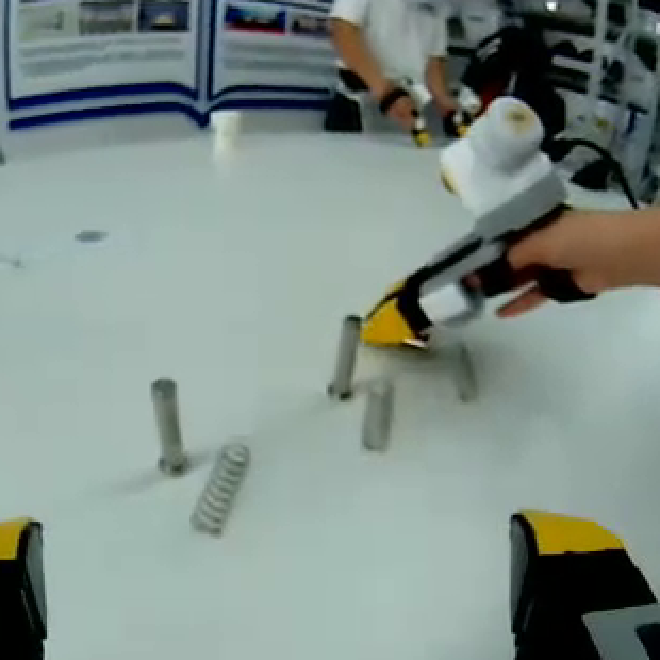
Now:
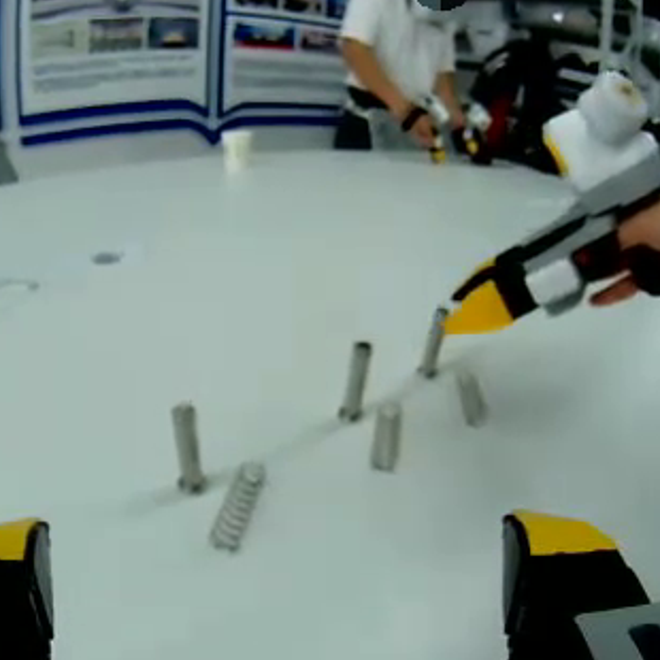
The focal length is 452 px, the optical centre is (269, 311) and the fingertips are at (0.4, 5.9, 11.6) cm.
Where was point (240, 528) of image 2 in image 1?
[223, 510]
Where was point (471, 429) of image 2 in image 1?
[464, 407]
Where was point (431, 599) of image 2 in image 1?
[425, 586]
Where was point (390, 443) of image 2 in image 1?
[381, 423]
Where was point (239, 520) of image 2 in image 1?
[222, 502]
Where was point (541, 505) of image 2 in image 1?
[544, 498]
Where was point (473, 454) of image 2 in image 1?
[467, 435]
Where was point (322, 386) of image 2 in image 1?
[309, 363]
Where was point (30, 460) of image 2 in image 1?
[11, 444]
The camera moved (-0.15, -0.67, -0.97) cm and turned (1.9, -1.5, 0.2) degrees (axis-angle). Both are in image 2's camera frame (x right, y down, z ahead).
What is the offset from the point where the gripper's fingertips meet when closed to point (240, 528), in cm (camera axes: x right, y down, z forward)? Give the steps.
Same point in image 1: (223, 510)
Lens distortion: too large to triangulate
Estimated depth ≈ 21.7 cm
Right of the camera ≈ -1.5 cm
Down from the camera ≈ 11.4 cm
From the fingertips = (right, down, depth) − fingertips = (-1.5, 11.4, 21.7) − (0.4, 5.9, 11.6) = (-1.9, 5.5, 10.1) cm
Between the fingers? no
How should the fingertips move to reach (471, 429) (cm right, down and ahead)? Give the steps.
Same point in image 1: (464, 407)
Lens distortion: too large to triangulate
Estimated depth ≈ 29.0 cm
Right of the camera ≈ 14.3 cm
Down from the camera ≈ 8.4 cm
From the fingertips = (right, down, depth) − fingertips = (14.3, 8.4, 29.0) − (0.4, 5.9, 11.6) = (13.9, 2.5, 17.4) cm
Between the fingers? no
